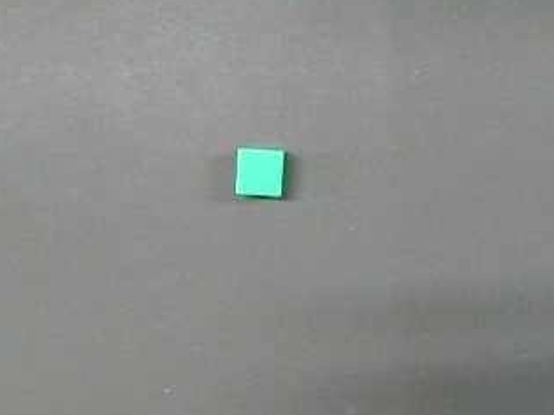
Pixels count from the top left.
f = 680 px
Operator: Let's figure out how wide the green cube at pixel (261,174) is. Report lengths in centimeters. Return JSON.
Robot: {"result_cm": 4.0}
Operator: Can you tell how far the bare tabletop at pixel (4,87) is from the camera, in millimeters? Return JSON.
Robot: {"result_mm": 548}
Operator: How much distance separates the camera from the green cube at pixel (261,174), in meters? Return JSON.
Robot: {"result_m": 0.529}
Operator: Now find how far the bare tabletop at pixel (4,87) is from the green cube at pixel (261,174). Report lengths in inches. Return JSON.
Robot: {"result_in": 8.8}
